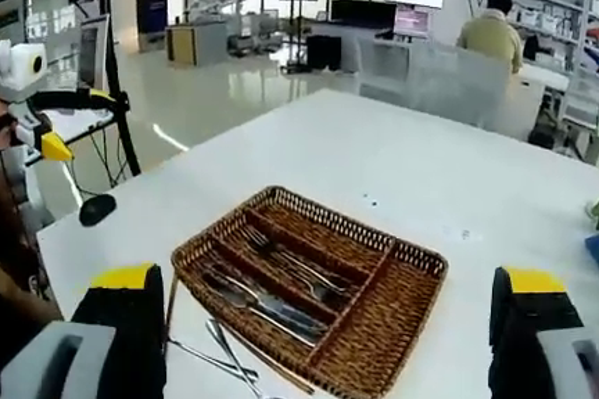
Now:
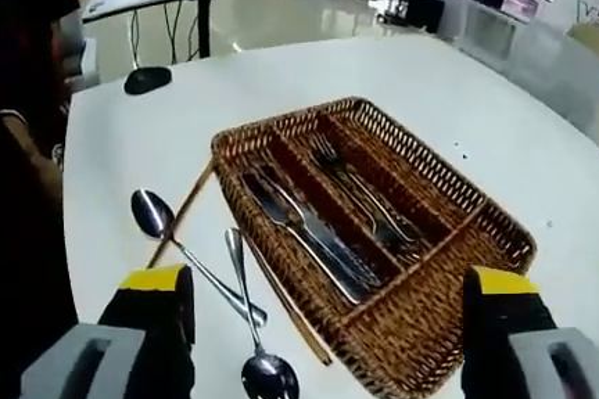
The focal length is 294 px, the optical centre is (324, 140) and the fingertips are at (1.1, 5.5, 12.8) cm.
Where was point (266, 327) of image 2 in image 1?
[260, 381]
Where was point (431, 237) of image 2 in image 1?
[358, 282]
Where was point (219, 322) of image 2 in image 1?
[226, 387]
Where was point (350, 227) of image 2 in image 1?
[292, 295]
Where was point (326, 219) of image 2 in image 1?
[274, 293]
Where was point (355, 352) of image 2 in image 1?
[323, 379]
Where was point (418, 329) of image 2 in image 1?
[368, 350]
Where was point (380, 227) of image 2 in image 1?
[317, 287]
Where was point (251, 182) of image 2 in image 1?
[210, 280]
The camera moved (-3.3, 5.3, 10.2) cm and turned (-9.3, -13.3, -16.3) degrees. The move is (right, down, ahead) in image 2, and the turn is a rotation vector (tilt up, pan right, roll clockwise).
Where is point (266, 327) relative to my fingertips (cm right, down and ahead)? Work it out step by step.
In image 1: (260, 381)
Lens distortion: too large to triangulate
Depth by eye ≈ 22.3 cm
Right of the camera ≈ -5.2 cm
Down from the camera ≈ 17.0 cm
Offset = (right, down, depth) − fingertips = (-5.2, 17.0, 22.3) − (1.1, 5.5, 12.8) = (-6.3, 11.5, 9.5) cm
Between the fingers? no
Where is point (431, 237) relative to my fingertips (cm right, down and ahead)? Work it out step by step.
In image 1: (358, 282)
Lens distortion: too large to triangulate
Depth by eye ≈ 31.3 cm
Right of the camera ≈ 12.6 cm
Down from the camera ≈ 11.3 cm
Offset = (right, down, depth) − fingertips = (12.6, 11.3, 31.3) − (1.1, 5.5, 12.8) = (11.5, 5.8, 18.5) cm
Between the fingers? no
